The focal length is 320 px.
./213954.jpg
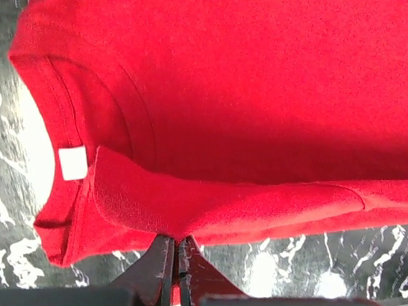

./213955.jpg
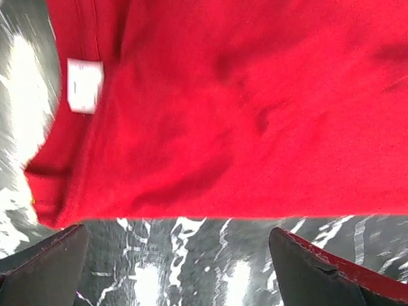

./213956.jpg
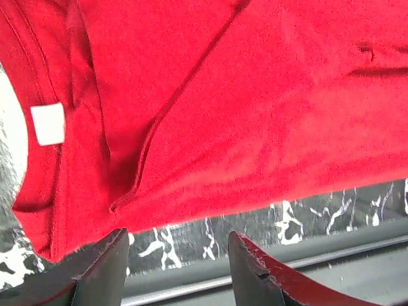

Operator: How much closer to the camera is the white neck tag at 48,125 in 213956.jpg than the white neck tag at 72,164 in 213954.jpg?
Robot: 4.2 centimeters
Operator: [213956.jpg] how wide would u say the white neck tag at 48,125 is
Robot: 2.0 centimeters
